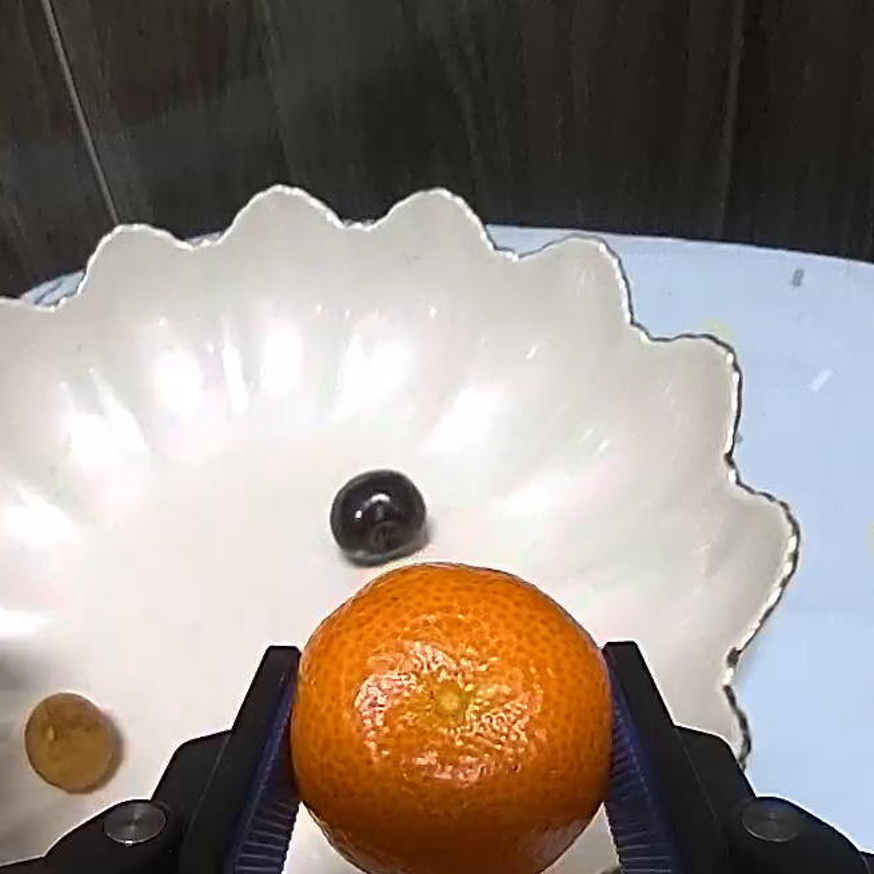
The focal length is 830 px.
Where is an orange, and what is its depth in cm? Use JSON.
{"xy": [454, 713], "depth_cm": 9.1}
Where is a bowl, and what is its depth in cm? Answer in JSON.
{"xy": [106, 497], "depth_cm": 28.3}
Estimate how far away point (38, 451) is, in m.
0.276
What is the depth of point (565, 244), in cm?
26.5
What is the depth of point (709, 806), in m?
0.077
